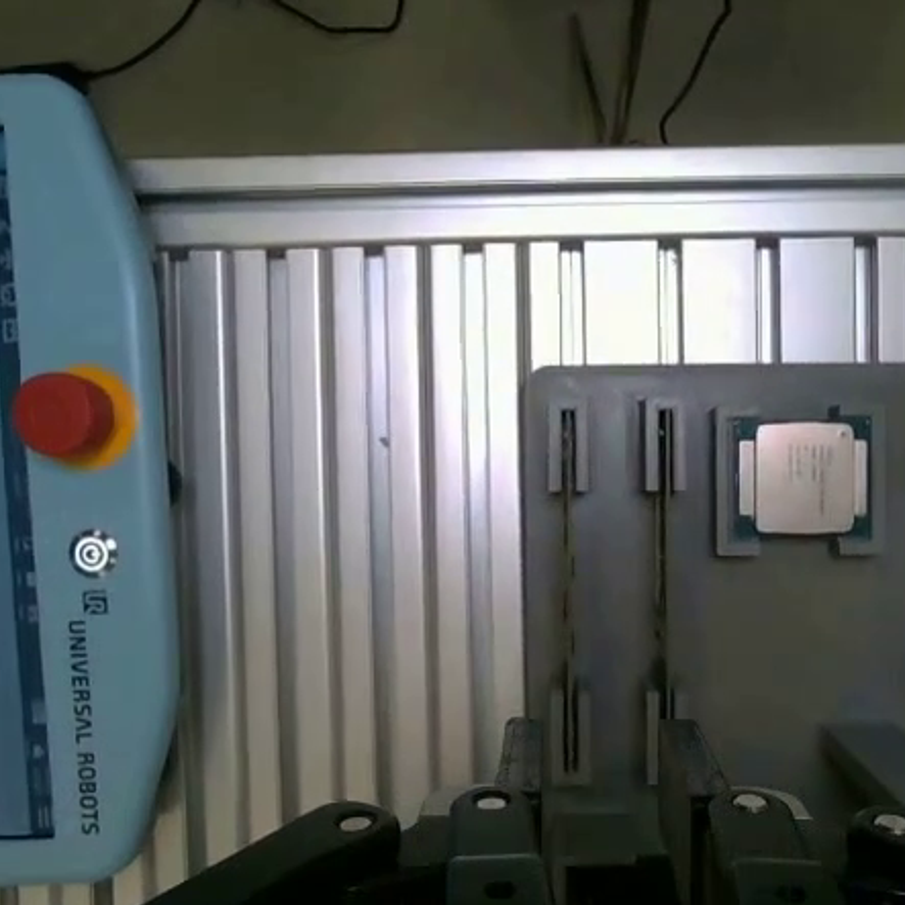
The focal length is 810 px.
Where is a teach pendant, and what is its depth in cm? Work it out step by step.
Position in the image: (13, 468)
Edges: (34, 76), (34, 883)
Size in pixels = 883 − 76 = 807 px
Real size ≈ 29.6 cm
Distance from the camera = focal length × real size ÷ size in pixels = 810 × 29.6 ÷ 807 = 29.7 cm
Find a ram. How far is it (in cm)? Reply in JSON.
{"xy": [660, 595], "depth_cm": 31.8}
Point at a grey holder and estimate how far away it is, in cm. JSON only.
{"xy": [850, 675], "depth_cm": 32.0}
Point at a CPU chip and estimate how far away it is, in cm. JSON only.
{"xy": [803, 485], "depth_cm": 30.6}
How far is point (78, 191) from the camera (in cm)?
28.6
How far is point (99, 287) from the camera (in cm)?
28.6
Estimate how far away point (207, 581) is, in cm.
33.2
